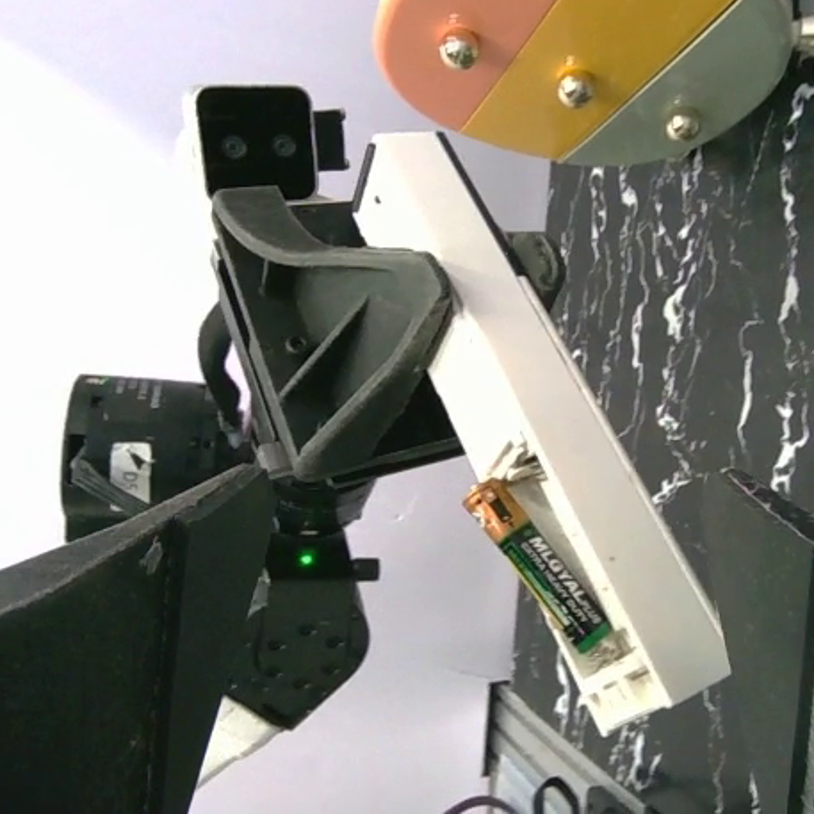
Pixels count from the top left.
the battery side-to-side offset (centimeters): 1.9 to the right
